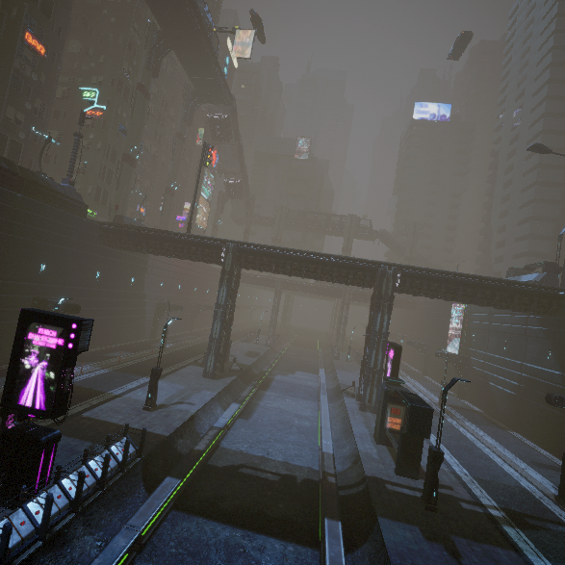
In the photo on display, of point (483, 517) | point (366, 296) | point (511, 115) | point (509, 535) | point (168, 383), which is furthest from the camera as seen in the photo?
point (511, 115)

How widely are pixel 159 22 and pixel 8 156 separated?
77.5 ft

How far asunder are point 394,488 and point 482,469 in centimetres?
762

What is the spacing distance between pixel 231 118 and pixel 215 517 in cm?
5661

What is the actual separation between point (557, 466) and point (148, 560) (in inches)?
992

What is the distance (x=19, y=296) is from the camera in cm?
2176

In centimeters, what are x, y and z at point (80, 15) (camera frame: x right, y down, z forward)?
(-2792, -3674, 4204)

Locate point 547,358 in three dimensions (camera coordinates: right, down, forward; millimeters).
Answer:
(20914, 6030, 24752)

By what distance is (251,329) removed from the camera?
71668mm

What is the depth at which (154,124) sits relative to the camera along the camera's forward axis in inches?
2066

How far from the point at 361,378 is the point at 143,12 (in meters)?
56.7

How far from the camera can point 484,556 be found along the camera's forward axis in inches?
434

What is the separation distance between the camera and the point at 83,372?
74.8 ft

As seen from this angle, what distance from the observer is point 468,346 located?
123 ft

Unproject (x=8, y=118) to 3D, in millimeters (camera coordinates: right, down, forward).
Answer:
(-25679, -15285, 28360)

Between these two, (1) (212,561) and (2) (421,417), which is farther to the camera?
(2) (421,417)

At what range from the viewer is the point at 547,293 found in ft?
77.5

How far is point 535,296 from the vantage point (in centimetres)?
2408

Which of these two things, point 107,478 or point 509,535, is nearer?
point 107,478

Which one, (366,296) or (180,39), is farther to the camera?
(366,296)

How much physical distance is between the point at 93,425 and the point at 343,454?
1395cm

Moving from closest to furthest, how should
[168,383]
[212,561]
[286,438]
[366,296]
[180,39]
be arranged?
[212,561], [286,438], [168,383], [180,39], [366,296]

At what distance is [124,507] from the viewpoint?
11275 mm
